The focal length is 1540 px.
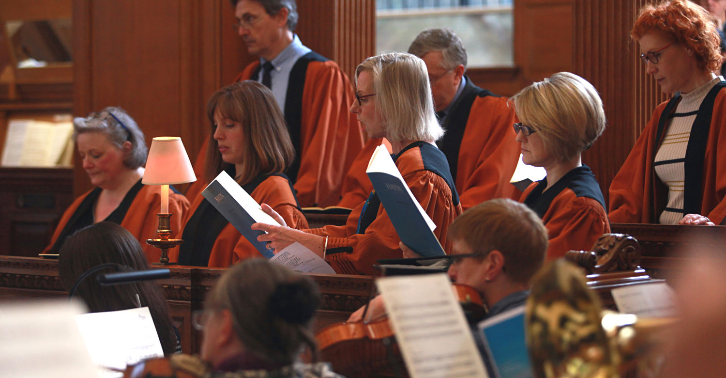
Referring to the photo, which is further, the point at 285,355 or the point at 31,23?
the point at 31,23

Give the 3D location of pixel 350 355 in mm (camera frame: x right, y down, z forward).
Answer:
(-29, 391, 3609)

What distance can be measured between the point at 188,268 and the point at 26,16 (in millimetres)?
9853

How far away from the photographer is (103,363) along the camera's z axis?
13.1 ft

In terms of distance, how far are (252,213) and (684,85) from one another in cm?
211

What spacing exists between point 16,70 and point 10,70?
71mm

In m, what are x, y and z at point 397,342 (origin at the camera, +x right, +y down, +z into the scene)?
(0.08, 0.37, 3.69)

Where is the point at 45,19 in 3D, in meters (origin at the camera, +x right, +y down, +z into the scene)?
(-3.06, -1.63, 14.80)

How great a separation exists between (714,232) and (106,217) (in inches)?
157

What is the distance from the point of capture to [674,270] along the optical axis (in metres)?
5.72

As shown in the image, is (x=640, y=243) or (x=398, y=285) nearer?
(x=398, y=285)

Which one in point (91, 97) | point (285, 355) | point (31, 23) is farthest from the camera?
point (31, 23)

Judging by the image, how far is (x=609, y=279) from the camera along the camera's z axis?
4062mm

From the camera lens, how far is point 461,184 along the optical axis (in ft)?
26.8

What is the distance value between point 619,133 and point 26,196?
6.11m

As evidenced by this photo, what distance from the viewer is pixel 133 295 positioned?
15.3 ft

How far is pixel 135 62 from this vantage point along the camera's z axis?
437 inches

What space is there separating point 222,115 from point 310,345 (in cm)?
397

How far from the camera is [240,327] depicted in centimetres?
276

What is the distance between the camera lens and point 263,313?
276cm

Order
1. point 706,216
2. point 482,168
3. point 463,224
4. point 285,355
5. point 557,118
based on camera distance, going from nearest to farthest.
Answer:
point 285,355 → point 463,224 → point 557,118 → point 706,216 → point 482,168

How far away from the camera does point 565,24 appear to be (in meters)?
14.8

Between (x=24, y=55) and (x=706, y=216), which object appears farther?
(x=24, y=55)
